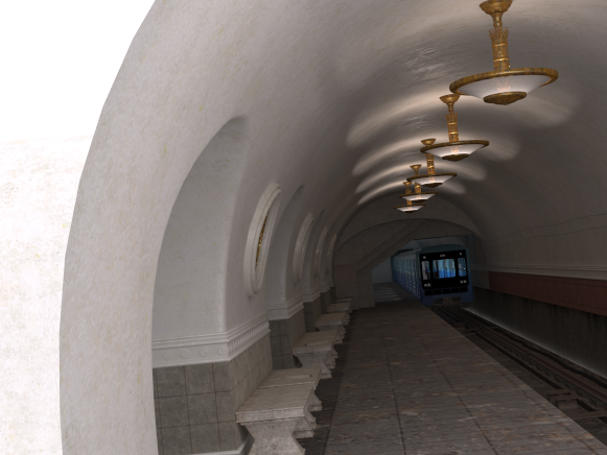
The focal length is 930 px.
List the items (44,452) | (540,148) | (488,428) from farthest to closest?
(540,148) → (488,428) → (44,452)

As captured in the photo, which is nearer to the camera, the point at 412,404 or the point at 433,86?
the point at 412,404

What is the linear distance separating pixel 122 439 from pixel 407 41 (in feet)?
18.8

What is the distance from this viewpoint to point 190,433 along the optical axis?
8.13 m

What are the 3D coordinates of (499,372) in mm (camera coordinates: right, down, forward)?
(2755, 2030, 12800)

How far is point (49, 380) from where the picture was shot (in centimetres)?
551

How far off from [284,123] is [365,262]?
1024 inches

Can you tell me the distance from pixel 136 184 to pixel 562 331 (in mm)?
18187

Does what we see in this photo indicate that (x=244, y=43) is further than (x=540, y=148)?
No

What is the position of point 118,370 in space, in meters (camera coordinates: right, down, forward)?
(-0.93, 0.72, 4.71)

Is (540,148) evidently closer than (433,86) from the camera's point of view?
No

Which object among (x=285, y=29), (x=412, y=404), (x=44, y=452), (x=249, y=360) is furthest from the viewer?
(x=412, y=404)

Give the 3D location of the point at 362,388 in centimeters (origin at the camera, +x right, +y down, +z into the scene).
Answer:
(80, 220, 1256)

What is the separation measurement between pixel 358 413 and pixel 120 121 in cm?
702

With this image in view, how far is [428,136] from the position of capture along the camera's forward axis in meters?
17.7

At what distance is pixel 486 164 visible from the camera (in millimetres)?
20672

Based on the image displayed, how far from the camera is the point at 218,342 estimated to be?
813 centimetres

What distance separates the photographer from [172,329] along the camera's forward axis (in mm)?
8193

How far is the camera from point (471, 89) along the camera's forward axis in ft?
27.7

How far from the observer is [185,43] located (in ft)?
14.9

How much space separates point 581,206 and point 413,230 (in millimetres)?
18133

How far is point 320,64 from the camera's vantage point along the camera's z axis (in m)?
7.83

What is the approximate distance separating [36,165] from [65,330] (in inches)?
96.5
